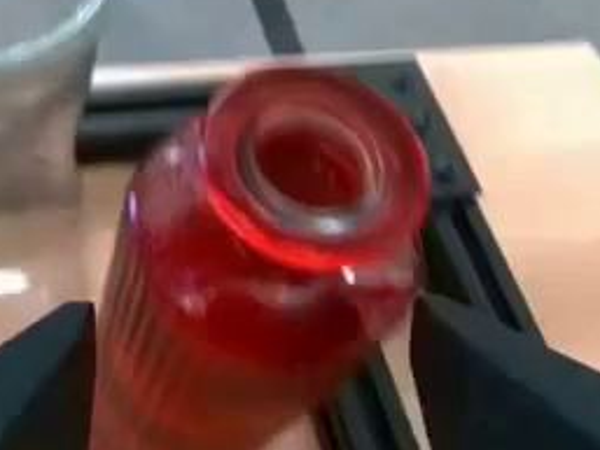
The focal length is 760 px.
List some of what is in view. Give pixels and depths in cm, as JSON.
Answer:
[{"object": "red vase", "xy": [276, 285], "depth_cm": 10.6}]

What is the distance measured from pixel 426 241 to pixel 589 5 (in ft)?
5.914

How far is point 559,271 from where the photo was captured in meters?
0.291

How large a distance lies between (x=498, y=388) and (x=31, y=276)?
0.175m

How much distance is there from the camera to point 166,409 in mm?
137

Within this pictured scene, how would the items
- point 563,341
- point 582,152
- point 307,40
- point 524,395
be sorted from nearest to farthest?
point 524,395, point 563,341, point 582,152, point 307,40

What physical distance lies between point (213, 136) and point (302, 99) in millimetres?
16

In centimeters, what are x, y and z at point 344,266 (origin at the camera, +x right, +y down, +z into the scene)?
(0.6, 0.6, 10.7)

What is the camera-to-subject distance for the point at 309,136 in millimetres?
115

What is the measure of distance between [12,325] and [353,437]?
0.104 m

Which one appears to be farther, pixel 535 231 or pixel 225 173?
pixel 535 231

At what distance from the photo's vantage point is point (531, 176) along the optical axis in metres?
0.311

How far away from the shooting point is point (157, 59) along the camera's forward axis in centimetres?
139.8

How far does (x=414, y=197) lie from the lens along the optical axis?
112 mm

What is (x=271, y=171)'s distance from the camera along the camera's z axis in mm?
113

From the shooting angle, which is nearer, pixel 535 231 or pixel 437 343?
pixel 437 343

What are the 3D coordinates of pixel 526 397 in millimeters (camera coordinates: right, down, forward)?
(22, 17, 79)

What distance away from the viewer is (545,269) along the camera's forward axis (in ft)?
0.949
